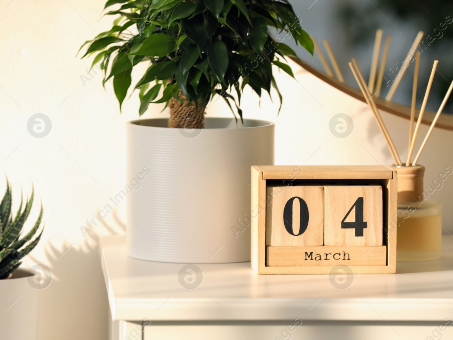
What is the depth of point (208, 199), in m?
1.353
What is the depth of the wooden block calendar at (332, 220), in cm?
132.6
